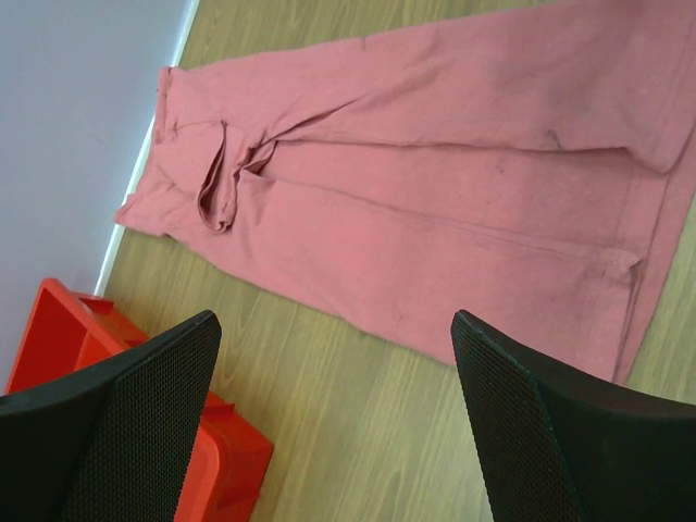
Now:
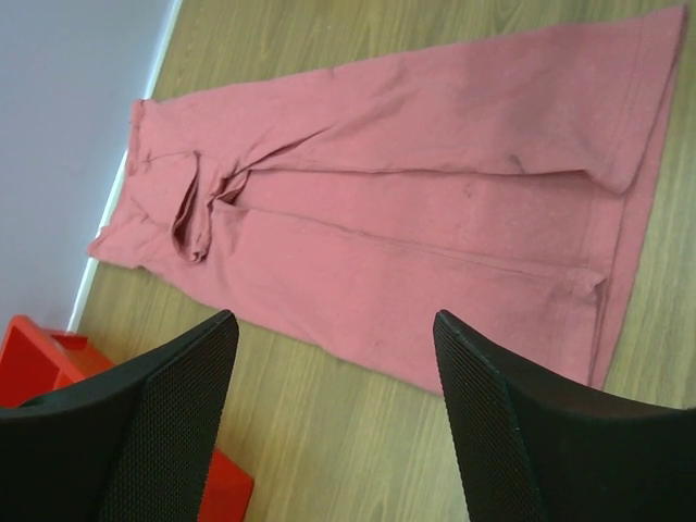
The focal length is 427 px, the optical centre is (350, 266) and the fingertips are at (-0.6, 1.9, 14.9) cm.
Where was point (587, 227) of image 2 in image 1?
[625, 206]
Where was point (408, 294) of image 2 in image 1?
[434, 269]
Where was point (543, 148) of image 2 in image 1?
[583, 124]
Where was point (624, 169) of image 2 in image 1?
[669, 147]
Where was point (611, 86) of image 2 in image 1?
[661, 59]
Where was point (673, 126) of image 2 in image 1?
out of view
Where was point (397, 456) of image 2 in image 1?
[416, 428]
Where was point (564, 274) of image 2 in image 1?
[598, 254]
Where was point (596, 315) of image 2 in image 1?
[629, 297]
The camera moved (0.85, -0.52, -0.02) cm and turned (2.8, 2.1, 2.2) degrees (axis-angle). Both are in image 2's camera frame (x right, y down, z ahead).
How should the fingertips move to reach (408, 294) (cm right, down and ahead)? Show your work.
In image 1: (434, 269)
Lens distortion: small, but the shift is too small to rely on once the turn is undone
Depth ≈ 33.0 cm
Right of the camera = (x - centre x) × depth / focal length = (408 - 350) × 33.0 / 427 = 4.5 cm
Down from the camera = (y - centre y) × depth / focal length = (294 - 266) × 33.0 / 427 = 2.2 cm
Offset = (right, down, depth) - fingertips = (4.5, 2.2, 33.0) - (-0.6, 1.9, 14.9) = (5.1, 0.3, 18.1) cm
Between the fingers? no
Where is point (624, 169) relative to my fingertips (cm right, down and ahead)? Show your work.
In image 1: (669, 147)
Lens distortion: small, but the shift is too small to rely on once the turn is undone
Depth ≈ 26.0 cm
Right of the camera ≈ 16.9 cm
Down from the camera ≈ -6.0 cm
Offset = (right, down, depth) - fingertips = (16.9, -6.0, 26.0) - (-0.6, 1.9, 14.9) = (17.5, -7.9, 11.1) cm
Between the fingers? no
